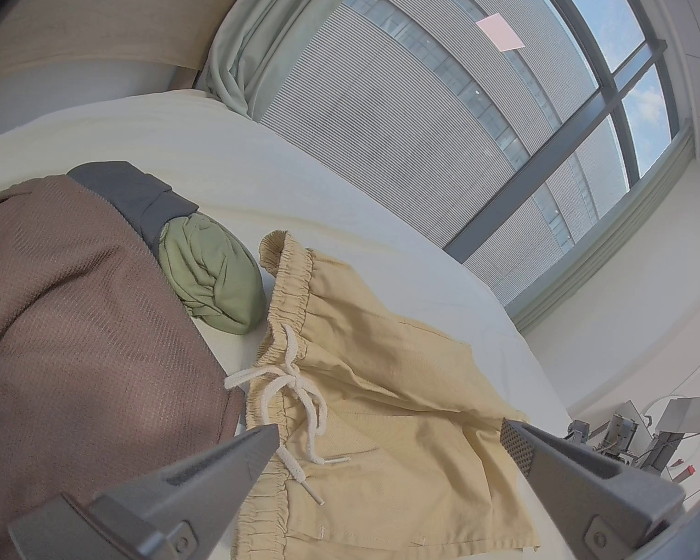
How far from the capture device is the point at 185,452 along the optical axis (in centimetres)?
10.4

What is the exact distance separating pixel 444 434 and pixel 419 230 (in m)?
1.314

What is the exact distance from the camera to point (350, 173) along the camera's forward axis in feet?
3.794

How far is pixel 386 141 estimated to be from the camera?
107.2 centimetres

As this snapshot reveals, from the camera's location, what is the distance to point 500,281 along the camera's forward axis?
152.8 cm

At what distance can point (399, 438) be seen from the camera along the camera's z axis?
21.0 cm

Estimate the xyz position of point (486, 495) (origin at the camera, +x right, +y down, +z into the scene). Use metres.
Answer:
(0.138, 0.229, 0.163)

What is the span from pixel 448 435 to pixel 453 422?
2.6 cm

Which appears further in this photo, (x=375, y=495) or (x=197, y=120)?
(x=197, y=120)

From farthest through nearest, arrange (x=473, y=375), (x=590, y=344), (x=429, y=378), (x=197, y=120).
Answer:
(x=590, y=344), (x=197, y=120), (x=473, y=375), (x=429, y=378)

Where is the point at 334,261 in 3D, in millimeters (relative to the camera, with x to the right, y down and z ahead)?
(-16, -18, 234)

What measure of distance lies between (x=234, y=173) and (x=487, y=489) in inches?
24.29

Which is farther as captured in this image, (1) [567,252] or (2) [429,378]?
(1) [567,252]

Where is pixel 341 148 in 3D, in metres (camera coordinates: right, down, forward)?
(-0.053, -0.628, 1.079)

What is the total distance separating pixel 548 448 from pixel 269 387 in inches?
6.30

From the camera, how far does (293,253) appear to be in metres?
0.215

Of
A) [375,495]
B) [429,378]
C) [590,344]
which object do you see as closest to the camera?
[375,495]

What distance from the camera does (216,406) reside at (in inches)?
5.40

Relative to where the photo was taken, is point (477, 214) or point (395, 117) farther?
point (477, 214)

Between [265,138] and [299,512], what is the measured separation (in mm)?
924

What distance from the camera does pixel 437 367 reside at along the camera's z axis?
205 mm

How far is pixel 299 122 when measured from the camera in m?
0.987

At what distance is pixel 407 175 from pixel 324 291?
3.863 ft
